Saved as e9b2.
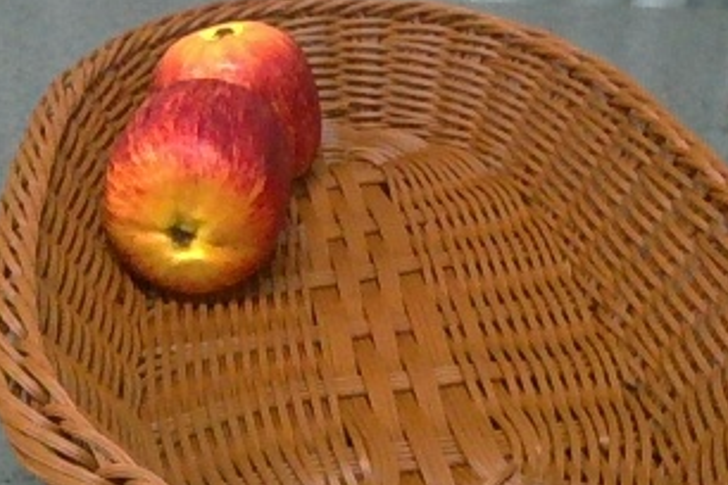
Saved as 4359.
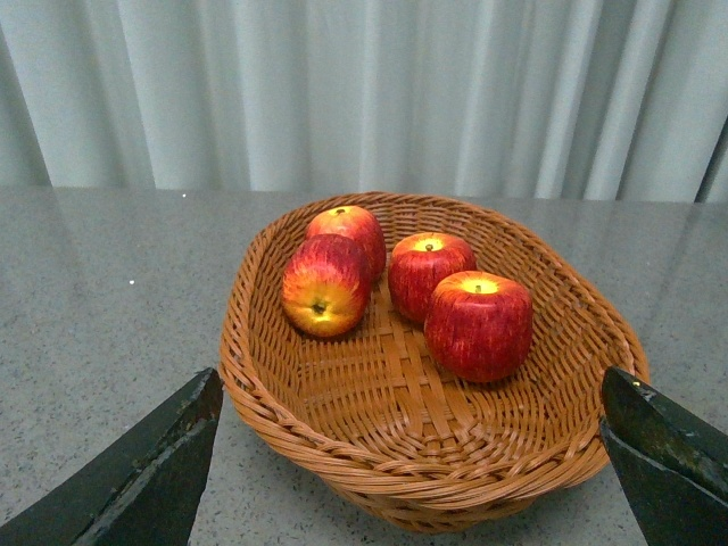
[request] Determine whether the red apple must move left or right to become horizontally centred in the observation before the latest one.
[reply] right
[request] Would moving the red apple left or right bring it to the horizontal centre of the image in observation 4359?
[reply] left
